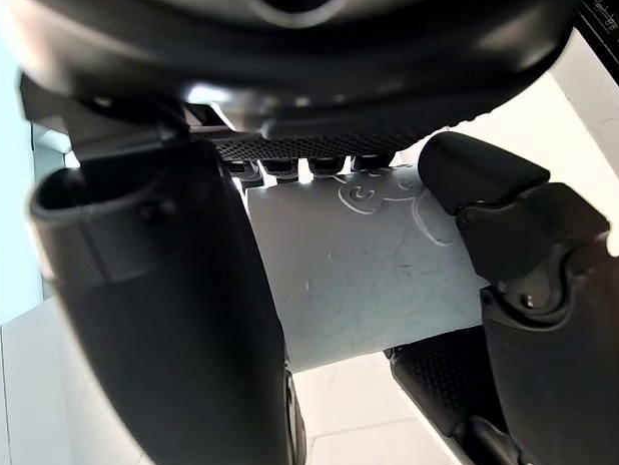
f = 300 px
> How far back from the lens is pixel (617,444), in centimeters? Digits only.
6.3
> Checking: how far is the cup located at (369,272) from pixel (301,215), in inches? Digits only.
1.1
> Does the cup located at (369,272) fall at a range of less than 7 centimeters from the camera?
Nope
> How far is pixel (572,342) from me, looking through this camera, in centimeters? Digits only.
6.5
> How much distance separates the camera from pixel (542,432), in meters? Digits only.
0.073
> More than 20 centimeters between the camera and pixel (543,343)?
Nope
